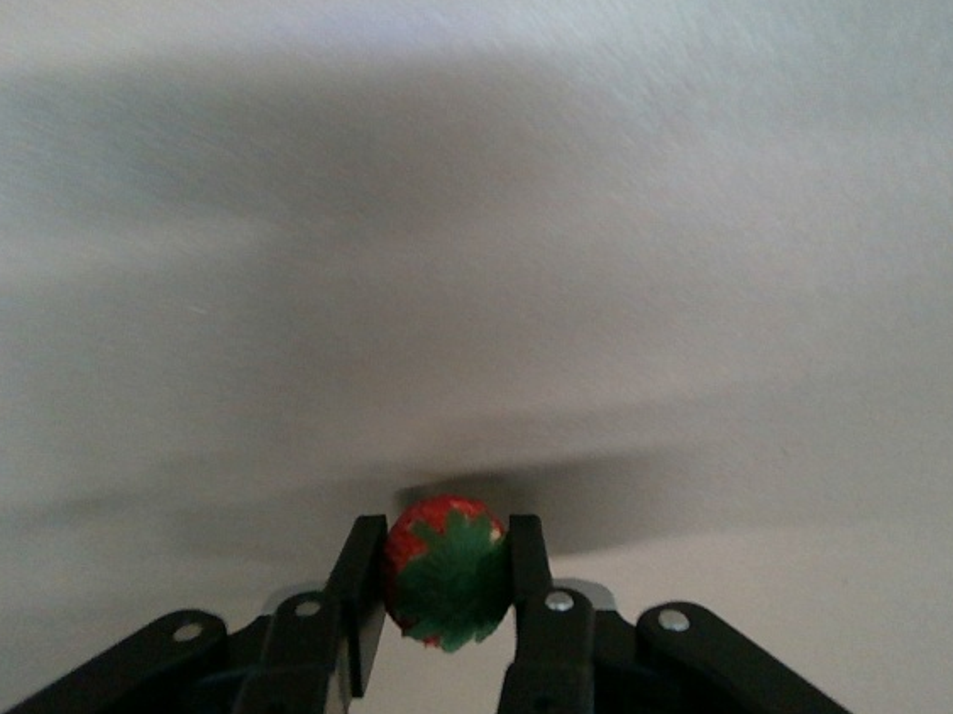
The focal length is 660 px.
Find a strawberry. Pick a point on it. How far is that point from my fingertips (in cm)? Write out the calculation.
Where the fingertips would meet: at (448, 552), depth: about 16.4 cm
Strawberry: at (444, 560), depth: about 13.6 cm
Forward = object depth - fingertip depth = 13.6 - 16.4 = -2.8 cm
Right of the fingertips: about 0.1 cm
Down from the fingertips: about -0.8 cm
Total distance = sqrt(forward^2 + right^2 + down^2) = sqrt((-2.8)^2 + 0.1^2 + (-0.8)^2) = 2.9 cm
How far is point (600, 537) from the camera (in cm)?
16.7
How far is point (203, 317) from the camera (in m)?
0.144
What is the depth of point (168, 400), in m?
0.150
